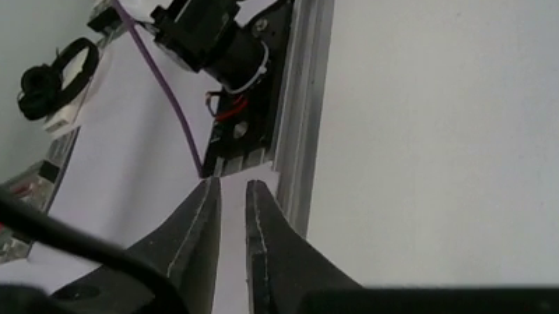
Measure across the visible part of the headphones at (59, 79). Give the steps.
Actual size ≈ 15.6 cm
Edge pixels: (18, 105), (99, 54)
Apparent size = √((99 − 18)² + (105 − 54)²) = 96 px
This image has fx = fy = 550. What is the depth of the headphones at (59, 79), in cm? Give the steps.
Depth = focal length × actual size ÷ apparent size = 550 × 15.6 ÷ 96 = 89.4 cm
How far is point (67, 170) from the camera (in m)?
0.845
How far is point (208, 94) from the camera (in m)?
0.623
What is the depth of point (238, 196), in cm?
51.9
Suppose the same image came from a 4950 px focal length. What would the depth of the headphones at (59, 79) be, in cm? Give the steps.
Depth = focal length × actual size ÷ apparent size = 4950 × 15.6 ÷ 96 = 804.4 cm
